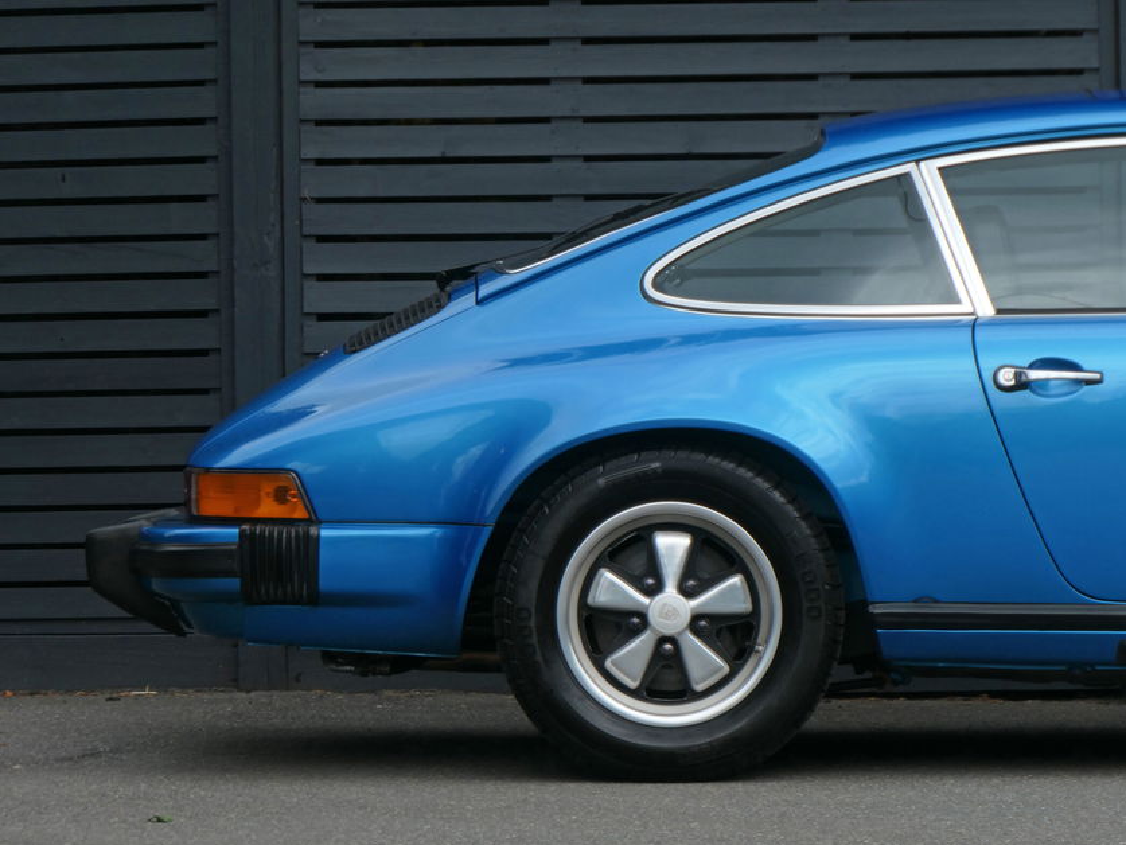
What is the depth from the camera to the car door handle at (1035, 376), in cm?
1209.0
